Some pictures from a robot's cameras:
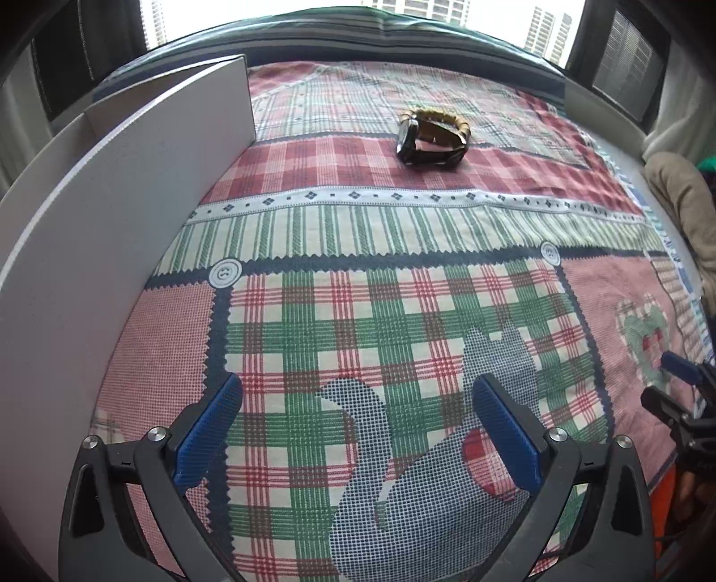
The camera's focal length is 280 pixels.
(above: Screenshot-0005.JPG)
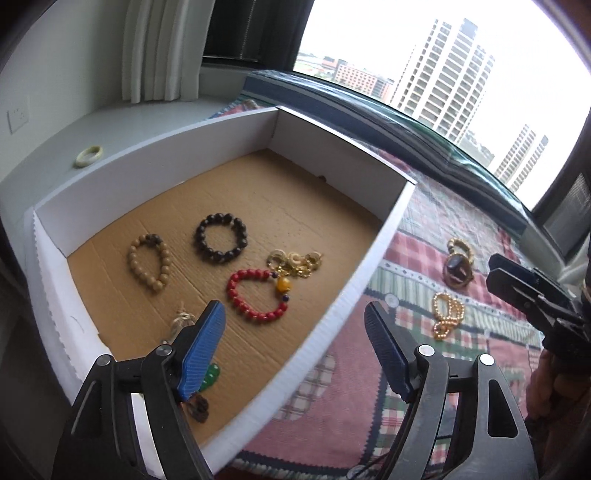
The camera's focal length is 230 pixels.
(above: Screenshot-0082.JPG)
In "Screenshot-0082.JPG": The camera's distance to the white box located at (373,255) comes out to 20.0 cm.
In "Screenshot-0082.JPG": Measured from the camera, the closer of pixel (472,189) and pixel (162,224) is pixel (162,224).
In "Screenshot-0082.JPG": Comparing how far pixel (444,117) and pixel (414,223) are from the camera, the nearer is pixel (414,223).
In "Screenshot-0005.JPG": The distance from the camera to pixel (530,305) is 16.2 cm.
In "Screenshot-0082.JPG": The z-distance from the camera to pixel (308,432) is 16.7 cm.
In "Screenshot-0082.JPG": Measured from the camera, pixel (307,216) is 35.4 cm away.
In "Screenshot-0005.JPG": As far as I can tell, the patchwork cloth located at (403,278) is 16.7 cm from the camera.
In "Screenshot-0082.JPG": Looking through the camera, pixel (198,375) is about 7.5 cm away.
